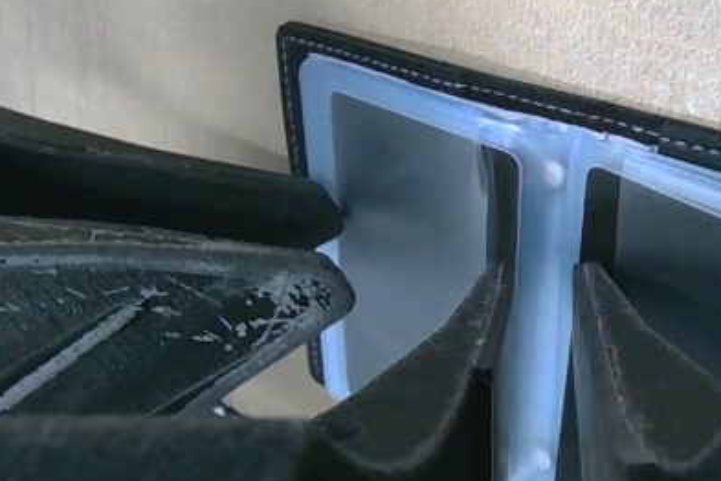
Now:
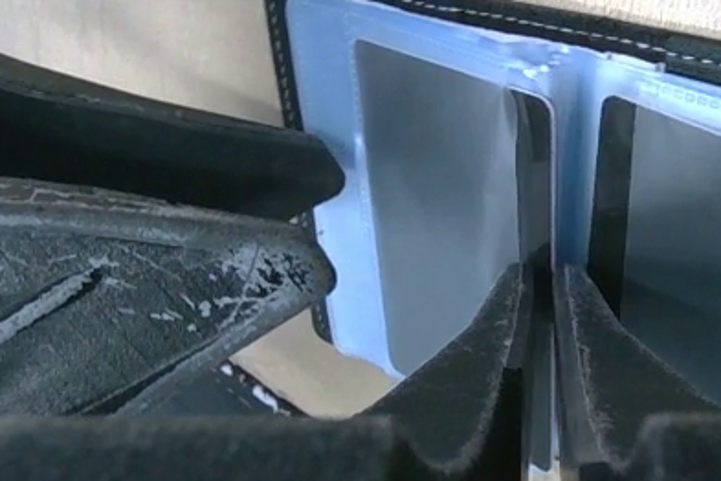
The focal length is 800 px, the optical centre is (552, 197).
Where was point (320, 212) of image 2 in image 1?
hidden
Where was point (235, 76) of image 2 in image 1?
[241, 128]
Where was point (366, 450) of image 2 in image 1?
on the gripper
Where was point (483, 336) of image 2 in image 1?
on the gripper
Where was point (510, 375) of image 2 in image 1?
on the gripper
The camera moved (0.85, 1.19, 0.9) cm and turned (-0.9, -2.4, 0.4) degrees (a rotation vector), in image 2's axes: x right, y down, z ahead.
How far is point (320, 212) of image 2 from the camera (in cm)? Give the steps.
Same point in image 1: hidden, so can't triangulate
Depth ≈ 19.4 cm
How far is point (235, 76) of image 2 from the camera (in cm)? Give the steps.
Same point in image 1: (241, 128)
Lens distortion: small
With the camera's turn undone = (241, 128) rotated by (0.9, 2.4, -0.4) degrees = (278, 118)
Shift in x = 278 - 235 = 43 px
Pixels from centre = 278 - 552 = -274 px
Depth = (focal length × move right - pixels from centre × move ahead) / shift = (800 × 0.85 - (-274) × 0.9) / 43 = (680 - (-246.6)) / 43 = 926.6 / 43 = 21.5 cm
